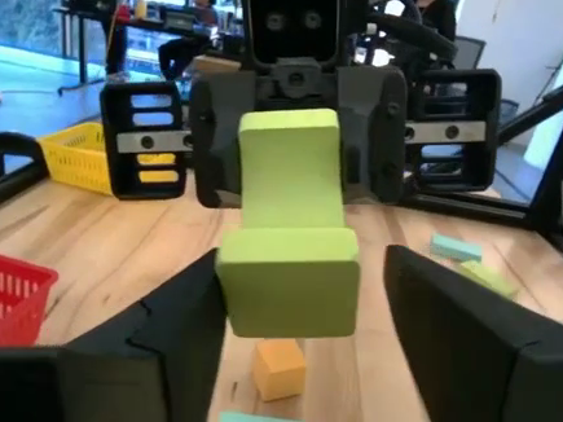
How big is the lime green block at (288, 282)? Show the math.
Physical size ≈ 3.0 cm
Endpoints: (221, 282), (359, 282)
Apparent size = 359 - 221 = 138 px
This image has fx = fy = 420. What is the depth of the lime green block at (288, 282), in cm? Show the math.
Depth = focal length * physical size / apparent size = 420 * 3.0 / 138 = 9.1 cm
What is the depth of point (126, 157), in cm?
20.4
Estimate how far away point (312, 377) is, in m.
0.32
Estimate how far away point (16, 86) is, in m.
3.71
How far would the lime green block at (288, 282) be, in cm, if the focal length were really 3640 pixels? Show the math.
Depth = focal length * physical size / apparent size = 3640 * 3.0 / 138 = 79.1 cm
